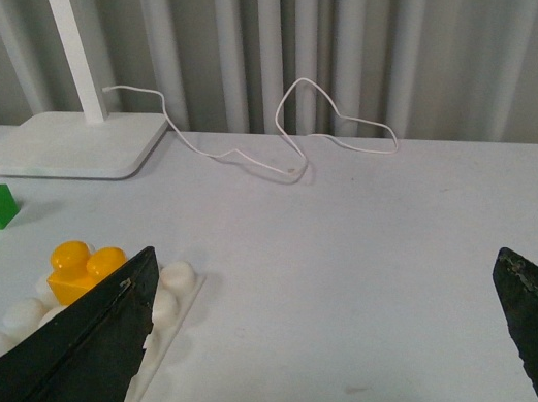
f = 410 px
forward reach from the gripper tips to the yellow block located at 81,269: 143mm
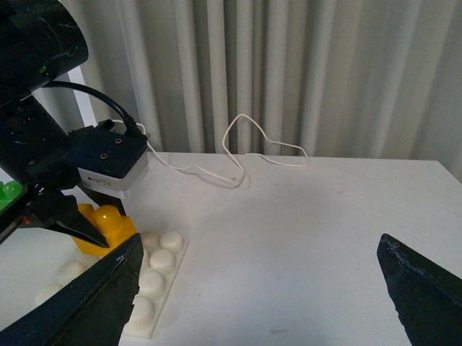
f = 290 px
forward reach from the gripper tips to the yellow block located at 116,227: 143mm
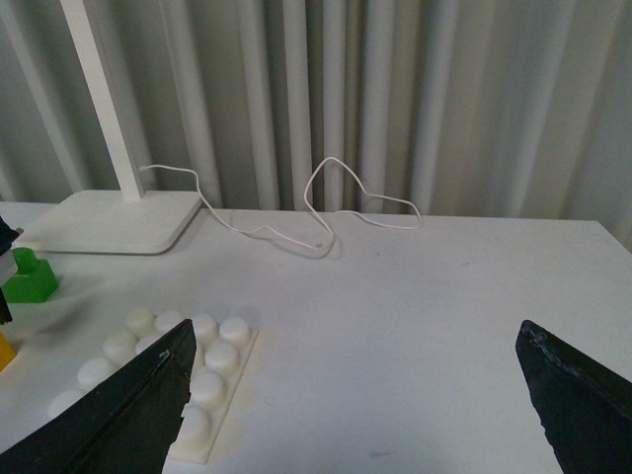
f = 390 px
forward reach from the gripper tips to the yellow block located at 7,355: 172mm
